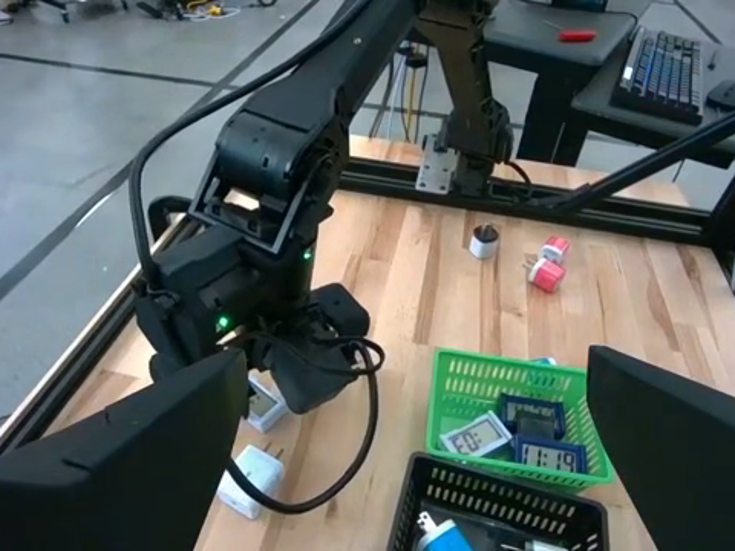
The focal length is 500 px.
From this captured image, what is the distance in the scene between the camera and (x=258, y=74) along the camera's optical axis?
10.355ft

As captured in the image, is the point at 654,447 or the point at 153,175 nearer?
the point at 654,447

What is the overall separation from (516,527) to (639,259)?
442mm

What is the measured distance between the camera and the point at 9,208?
2036 millimetres

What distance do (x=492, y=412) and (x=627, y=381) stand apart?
0.405 m

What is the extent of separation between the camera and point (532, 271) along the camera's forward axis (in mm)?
629

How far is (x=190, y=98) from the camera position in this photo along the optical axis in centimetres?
285.1

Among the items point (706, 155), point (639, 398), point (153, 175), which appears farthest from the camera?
point (153, 175)

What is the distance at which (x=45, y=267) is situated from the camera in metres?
1.799

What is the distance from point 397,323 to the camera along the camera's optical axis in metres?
0.575

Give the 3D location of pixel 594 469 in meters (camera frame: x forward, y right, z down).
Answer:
(0.407, 0.190, 0.162)

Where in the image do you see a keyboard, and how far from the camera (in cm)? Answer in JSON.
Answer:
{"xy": [663, 69], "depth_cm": 94.5}

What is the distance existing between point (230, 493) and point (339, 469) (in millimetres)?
97

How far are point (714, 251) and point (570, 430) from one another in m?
0.430

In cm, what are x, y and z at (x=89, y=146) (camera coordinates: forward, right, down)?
(242.8, -136.0, -63.3)

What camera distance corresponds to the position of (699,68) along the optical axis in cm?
97.6

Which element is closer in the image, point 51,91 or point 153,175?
point 153,175

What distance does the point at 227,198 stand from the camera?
0.349 metres
